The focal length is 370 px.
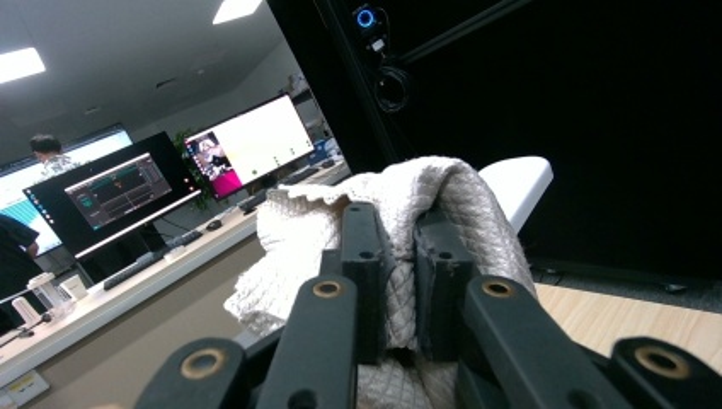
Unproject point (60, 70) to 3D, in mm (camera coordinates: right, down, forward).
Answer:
(-3157, -1416, 3858)

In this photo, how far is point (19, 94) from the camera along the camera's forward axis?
12.879 ft

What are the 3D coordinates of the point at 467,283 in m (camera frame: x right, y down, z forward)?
(0.022, 0.016, 0.077)

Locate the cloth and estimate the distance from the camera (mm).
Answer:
(401, 205), 97 mm

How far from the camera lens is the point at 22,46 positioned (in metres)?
3.294

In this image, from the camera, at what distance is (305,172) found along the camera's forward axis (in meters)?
2.003

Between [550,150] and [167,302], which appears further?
[167,302]

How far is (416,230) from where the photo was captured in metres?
0.092

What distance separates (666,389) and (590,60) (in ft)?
3.814

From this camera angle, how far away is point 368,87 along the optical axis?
1451 mm

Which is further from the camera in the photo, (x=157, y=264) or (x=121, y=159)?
(x=121, y=159)

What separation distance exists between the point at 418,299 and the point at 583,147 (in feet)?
4.018

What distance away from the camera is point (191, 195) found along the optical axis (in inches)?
73.85

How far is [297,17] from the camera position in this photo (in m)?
1.371

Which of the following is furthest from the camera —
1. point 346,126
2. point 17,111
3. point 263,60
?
point 263,60

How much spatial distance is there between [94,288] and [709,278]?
7.531 feet

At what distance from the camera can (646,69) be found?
2.980ft

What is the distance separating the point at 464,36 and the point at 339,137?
1.937 ft
